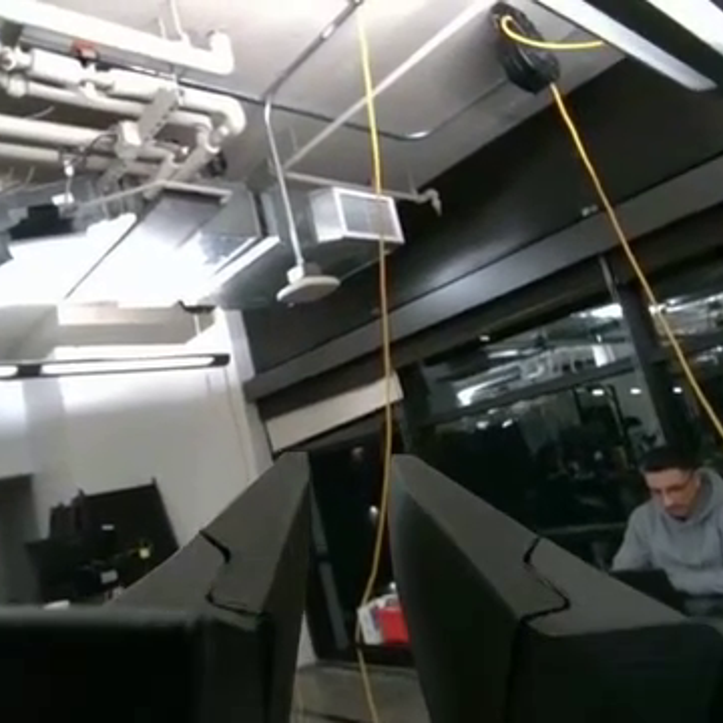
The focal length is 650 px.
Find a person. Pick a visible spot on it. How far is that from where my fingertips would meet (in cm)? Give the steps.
Where the fingertips would meet: at (345, 481), depth ≈ 11.0 cm
Person: at (691, 533), depth ≈ 226.1 cm
Ahead = object depth - fingertip depth = 226.1 - 11.0 = 215.1 cm
Right of the fingertips ≈ 141.7 cm
Down from the fingertips ≈ 56.0 cm
Distance = sqrt(ahead^2 + right^2 + down^2) = sqrt(215.1^2 + 141.7^2 + 56.0^2) = 263.6 cm
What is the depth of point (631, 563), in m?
2.360
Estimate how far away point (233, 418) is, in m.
5.050
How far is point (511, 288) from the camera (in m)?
3.654
